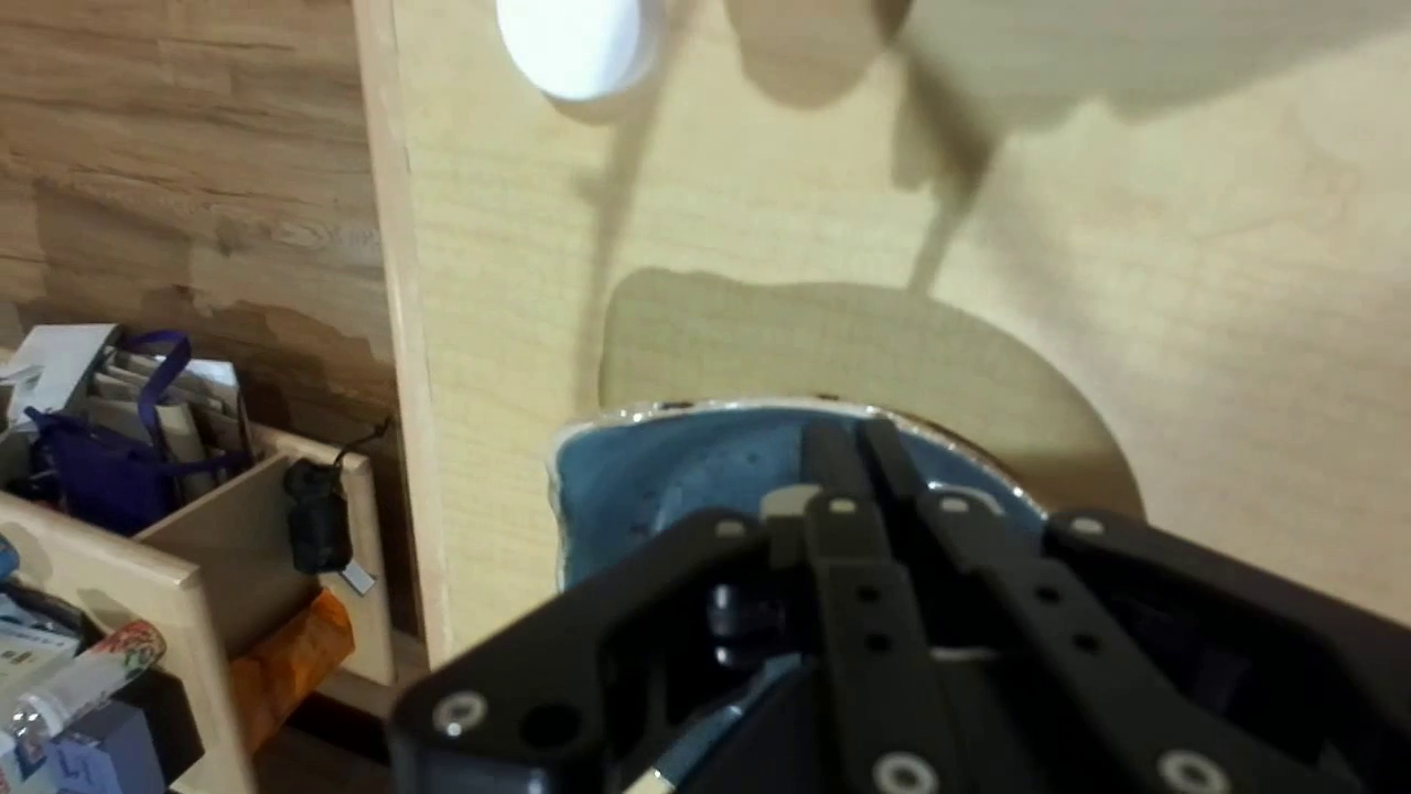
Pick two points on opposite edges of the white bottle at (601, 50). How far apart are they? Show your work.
Actual span ≈ 4.1 cm
Edge pixels: (508, 50), (655, 50)
Apparent span = 655 − 508 = 147 px
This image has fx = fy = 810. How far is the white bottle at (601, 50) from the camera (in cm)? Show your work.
Distance = focal length × actual span / apparent span = 810 × 4.1 / 147 = 22.6 cm
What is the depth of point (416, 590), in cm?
159.2
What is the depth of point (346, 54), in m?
1.175
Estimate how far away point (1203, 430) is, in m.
0.220
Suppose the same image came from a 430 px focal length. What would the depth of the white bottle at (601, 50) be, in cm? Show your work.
Distance = focal length × actual span / apparent span = 430 × 4.1 / 147 = 12.0 cm
